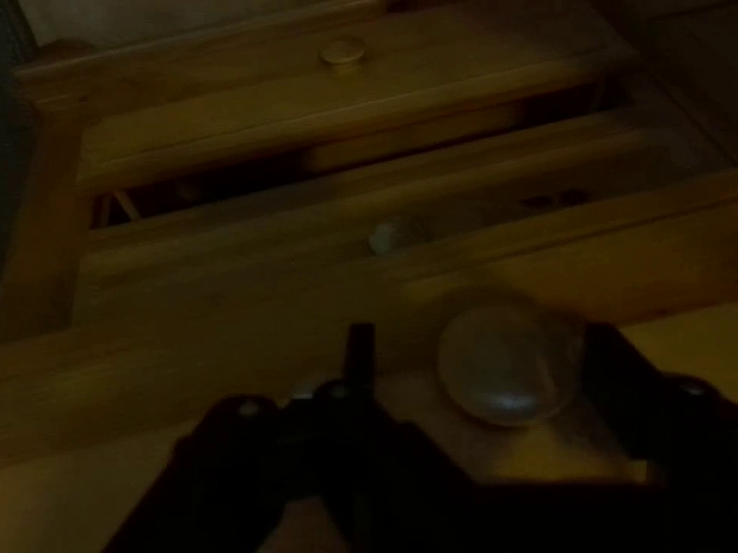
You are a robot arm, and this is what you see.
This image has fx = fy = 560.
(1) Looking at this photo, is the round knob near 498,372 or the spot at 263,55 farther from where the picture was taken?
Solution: The spot at 263,55
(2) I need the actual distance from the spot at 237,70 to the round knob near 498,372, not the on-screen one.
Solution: 518 mm
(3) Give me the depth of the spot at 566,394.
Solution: 167 mm
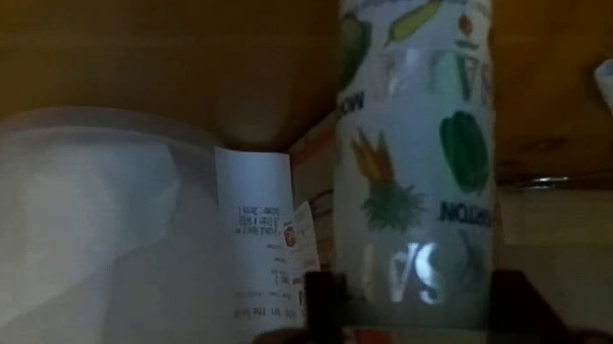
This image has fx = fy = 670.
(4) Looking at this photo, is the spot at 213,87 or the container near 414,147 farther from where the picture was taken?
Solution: The spot at 213,87
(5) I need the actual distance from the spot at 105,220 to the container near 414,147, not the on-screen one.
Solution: 254 mm
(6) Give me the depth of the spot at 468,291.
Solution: 155 mm
